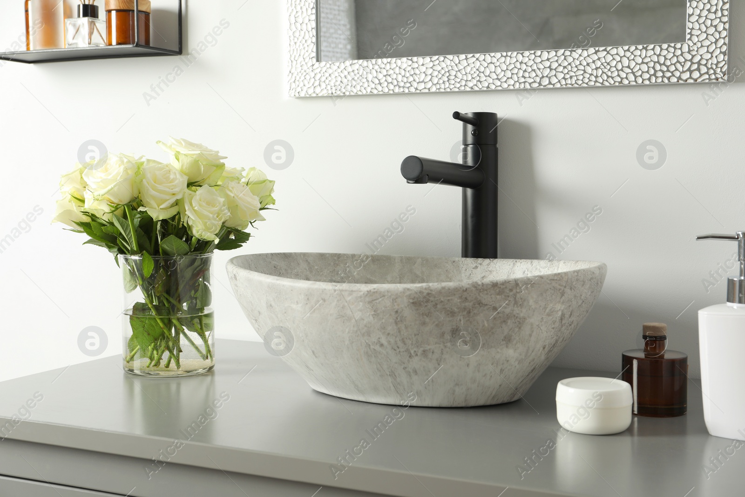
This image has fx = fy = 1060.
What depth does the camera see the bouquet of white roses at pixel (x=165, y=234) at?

1.168m.

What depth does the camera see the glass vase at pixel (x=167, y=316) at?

1.176m.

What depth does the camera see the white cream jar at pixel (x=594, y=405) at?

0.953m.

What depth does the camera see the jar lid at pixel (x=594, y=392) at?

0.953m.

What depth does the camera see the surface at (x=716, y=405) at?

0.949m.

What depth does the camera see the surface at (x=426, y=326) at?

0.959m.

